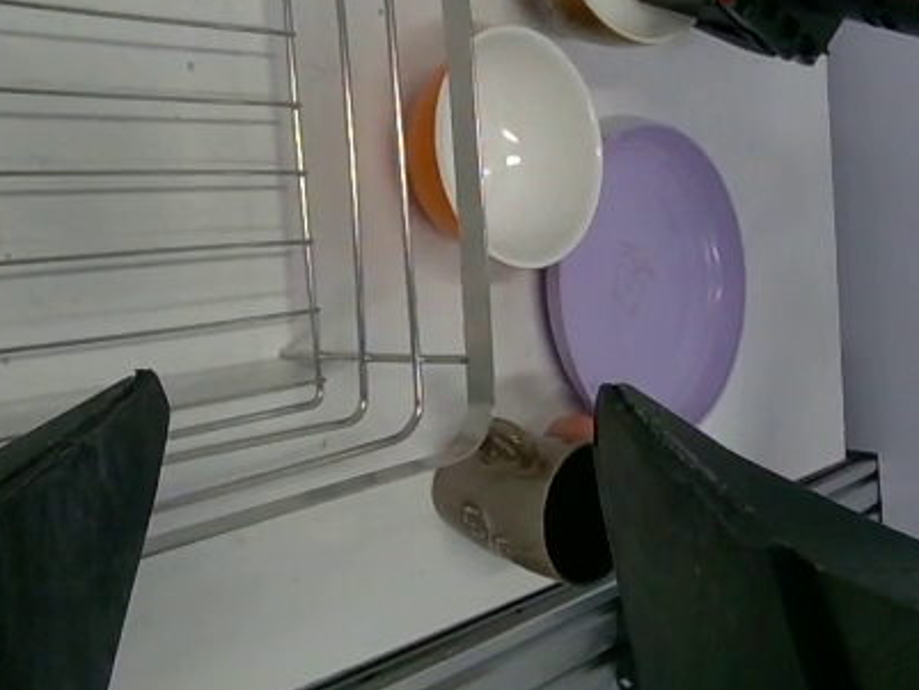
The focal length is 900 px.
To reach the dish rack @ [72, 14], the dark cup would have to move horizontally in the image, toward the left.
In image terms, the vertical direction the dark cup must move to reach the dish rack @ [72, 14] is up.
